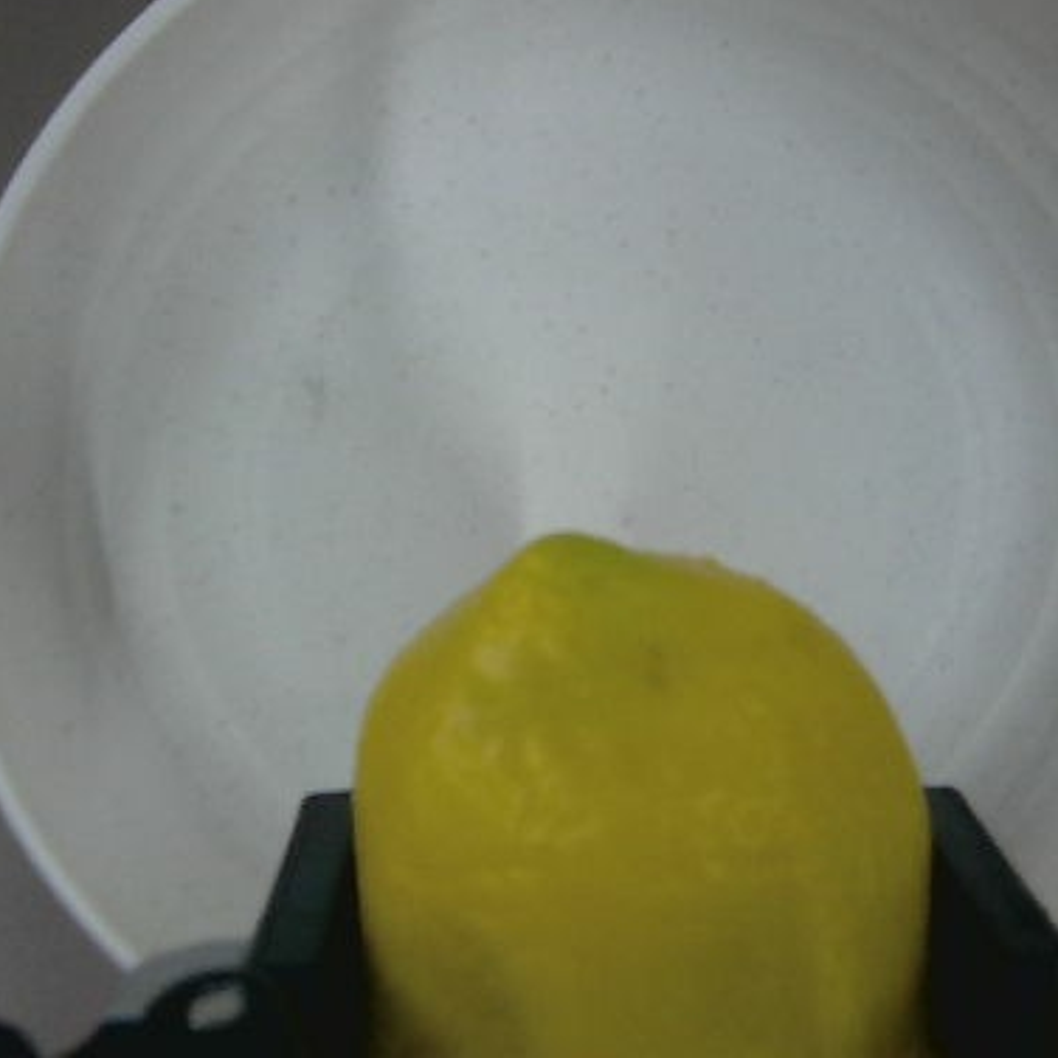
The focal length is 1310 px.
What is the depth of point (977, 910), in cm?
12.3
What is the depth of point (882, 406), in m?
0.207
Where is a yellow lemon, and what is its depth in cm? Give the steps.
Pixel: (642, 803)
Edge pixels: (355, 796), (921, 796)
Size in pixels = 921 − 355 = 566 px
Real size ≈ 6.0 cm
Distance = focal length × real size / size in pixels = 1310 × 6.0 / 566 = 13.9 cm
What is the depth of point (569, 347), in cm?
20.2
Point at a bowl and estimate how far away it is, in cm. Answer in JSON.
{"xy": [673, 184], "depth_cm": 19.8}
